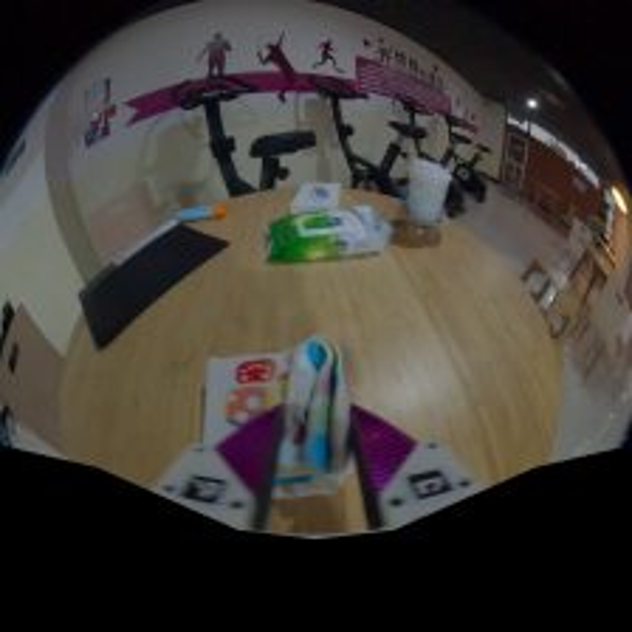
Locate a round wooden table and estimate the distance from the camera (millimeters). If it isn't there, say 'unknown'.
[424, 325], 302 millimetres

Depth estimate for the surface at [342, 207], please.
about 552 millimetres

